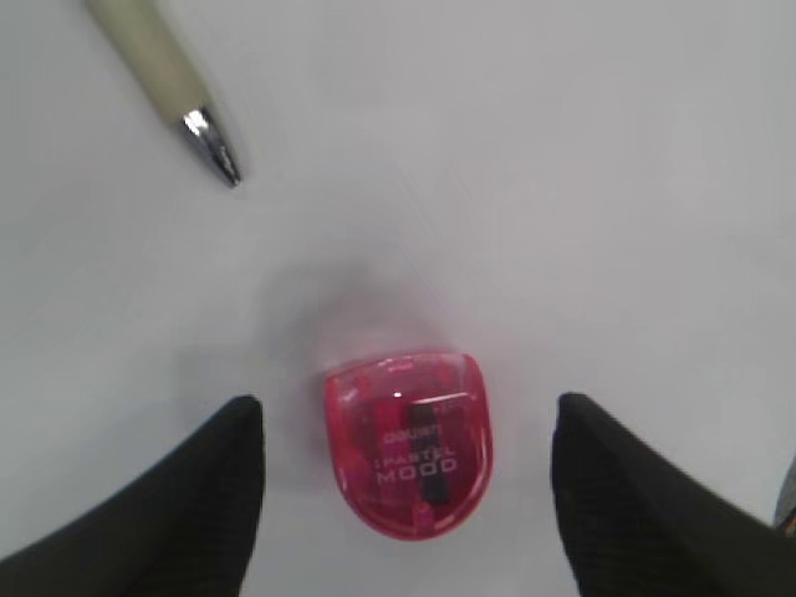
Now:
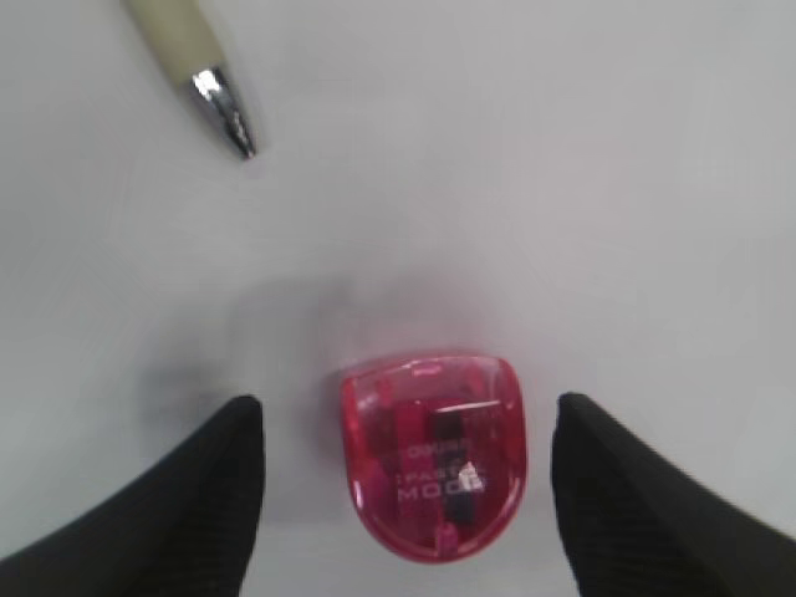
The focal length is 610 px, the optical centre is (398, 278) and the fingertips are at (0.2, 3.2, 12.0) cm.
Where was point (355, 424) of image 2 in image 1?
[337, 416]
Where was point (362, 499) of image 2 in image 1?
[346, 482]
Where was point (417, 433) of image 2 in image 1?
[393, 422]
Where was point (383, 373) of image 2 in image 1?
[361, 371]
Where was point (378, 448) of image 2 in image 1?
[358, 436]
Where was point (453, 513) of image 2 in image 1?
[427, 492]
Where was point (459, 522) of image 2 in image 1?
[434, 502]
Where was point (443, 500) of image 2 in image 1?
[418, 482]
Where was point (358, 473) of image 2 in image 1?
[342, 459]
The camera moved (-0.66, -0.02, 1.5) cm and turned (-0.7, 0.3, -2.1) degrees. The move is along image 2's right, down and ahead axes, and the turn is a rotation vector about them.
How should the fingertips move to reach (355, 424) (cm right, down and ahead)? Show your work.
In image 1: (337, 416)
Lens distortion: small
Corrected for the turn = (337, 416) rotated by (0.7, -0.3, 2.1) degrees = (329, 406)
Parallax in x = 329 - 355 = -26 px
Pixels from centre = 329 - 398 = -69 px
Depth = (focal length * move right - pixels from centre * move ahead) / parallax = (610 * (-0.66) - (-69) * 1.5) / (-26) = (-402.6 - (-103.5)) / (-26) = -299.1 / (-26) = 11.5 cm
Right of the camera = (x - centre x) * depth / focal length = (355 - 398) * 11.5 / 610 = -0.8 cm
Down from the camera = (y - centre y) * depth / focal length = (424 - 278) * 11.5 / 610 = 2.8 cm
Offset = (right, down, depth) - fingertips = (-0.8, 2.8, 11.5) - (0.2, 3.2, 12.0) = (-1.0, -0.4, -0.5) cm
Between the fingers? yes
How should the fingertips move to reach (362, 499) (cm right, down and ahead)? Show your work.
In image 1: (346, 482)
Lens distortion: small
Corrected for the turn = (346, 482) rotated by (0.7, -0.3, 2.1) degrees = (336, 472)
Parallax in y = 472 - 499 = -27 px
Pixels from centre = 472 - 278 = 194 px
Depth = (focal length * move down - pixels from centre * move ahead) / parallax = (610 * (-0.02) - 194 * 1.5) / (-27) = (-12.2 - 291) / (-27) = -303.2 / (-27) = 11.2 cm
Right of the camera = (x - centre x) * depth / focal length = (362 - 398) * 11.2 / 610 = -0.7 cm
Down from the camera = (y - centre y) * depth / focal length = (499 - 278) * 11.2 / 610 = 4.1 cm
Offset = (right, down, depth) - fingertips = (-0.7, 4.1, 11.2) - (0.2, 3.2, 12.0) = (-0.9, 0.9, -0.8) cm
Between the fingers? yes
